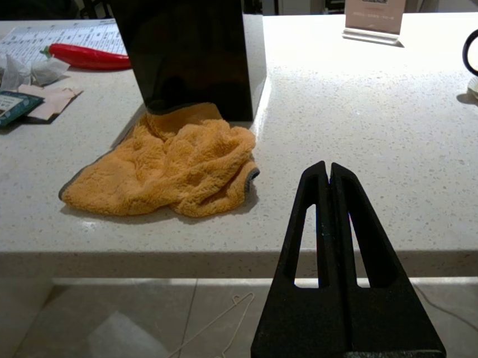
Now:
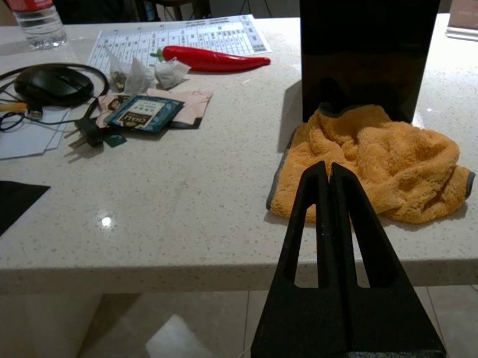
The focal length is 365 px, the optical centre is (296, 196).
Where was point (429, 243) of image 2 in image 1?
[199, 236]
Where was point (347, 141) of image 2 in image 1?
[169, 138]
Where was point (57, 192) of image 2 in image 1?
out of view
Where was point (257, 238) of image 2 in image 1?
[43, 227]
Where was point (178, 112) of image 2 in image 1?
[36, 107]
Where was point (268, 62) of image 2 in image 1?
hidden
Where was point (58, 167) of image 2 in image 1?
out of view
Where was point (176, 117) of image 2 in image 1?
[31, 113]
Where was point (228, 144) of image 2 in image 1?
[68, 139]
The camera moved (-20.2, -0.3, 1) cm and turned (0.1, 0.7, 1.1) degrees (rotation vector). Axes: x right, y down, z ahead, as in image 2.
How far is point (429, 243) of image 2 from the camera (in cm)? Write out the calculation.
Match in image 1: (199, 236)
Lens distortion: small
With the camera's turn undone = (199, 236) rotated by (-0.1, -0.7, -1.1) degrees = (195, 239)
Disparity in x = 195 - 429 = -234 px
Pixels from centre = 195 - 296 = -101 px
Depth = (focal length · move right - pixels from centre · move ahead) / disparity = (365 · (-20.2) - (-101) · 1) / (-234) = (-7373 - (-101)) / (-234) = -7272 / (-234) = 31.1 cm
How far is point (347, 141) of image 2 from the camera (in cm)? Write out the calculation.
Match in image 1: (169, 138)
Lens distortion: small
With the camera's turn undone = (169, 138) rotated by (-0.1, -0.7, -1.1) degrees = (163, 141)
Disparity in x = 163 - 347 = -184 px
Pixels from centre = 163 - 296 = -133 px
Depth = (focal length · move right - pixels from centre · move ahead) / disparity = (365 · (-20.2) - (-133) · 1) / (-184) = (-7373 - (-133)) / (-184) = -7240 / (-184) = 39.3 cm
